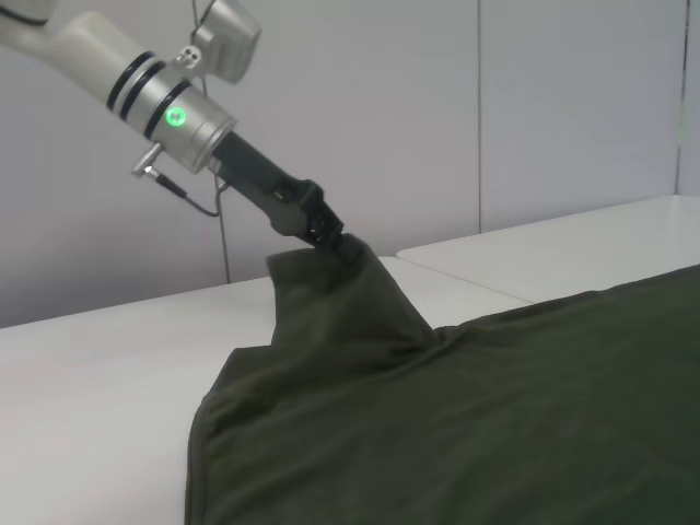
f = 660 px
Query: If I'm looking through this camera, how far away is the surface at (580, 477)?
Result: 14.4 in.
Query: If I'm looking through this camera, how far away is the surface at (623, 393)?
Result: 18.3 in.
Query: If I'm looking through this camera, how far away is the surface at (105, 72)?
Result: 21.5 in.
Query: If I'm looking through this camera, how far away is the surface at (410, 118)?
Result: 37.3 in.
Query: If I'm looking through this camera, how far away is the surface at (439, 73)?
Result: 37.4 in.
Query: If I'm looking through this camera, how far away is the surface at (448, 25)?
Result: 36.9 in.
